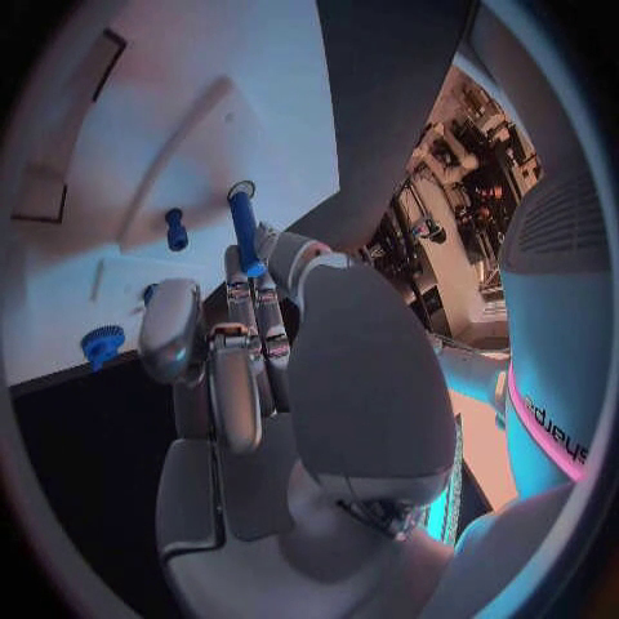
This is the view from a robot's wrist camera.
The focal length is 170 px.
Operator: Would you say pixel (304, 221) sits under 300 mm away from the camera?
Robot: yes
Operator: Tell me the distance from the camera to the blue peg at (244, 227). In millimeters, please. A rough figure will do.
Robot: 120
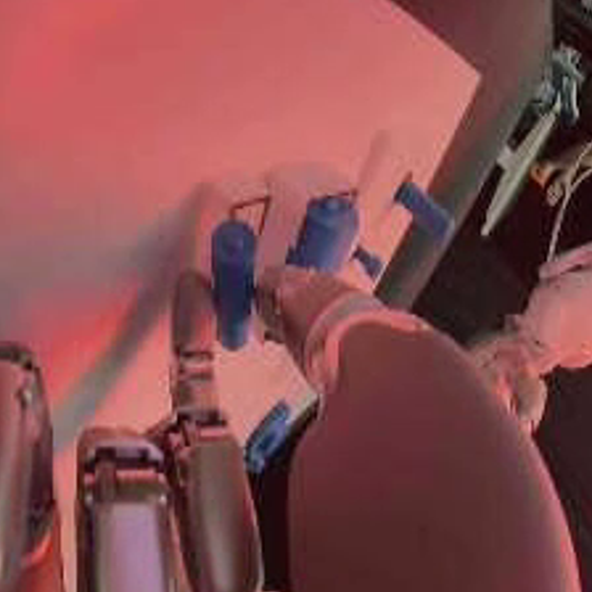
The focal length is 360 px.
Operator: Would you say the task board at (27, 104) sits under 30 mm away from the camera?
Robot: no
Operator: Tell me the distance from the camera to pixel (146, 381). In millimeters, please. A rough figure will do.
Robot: 148
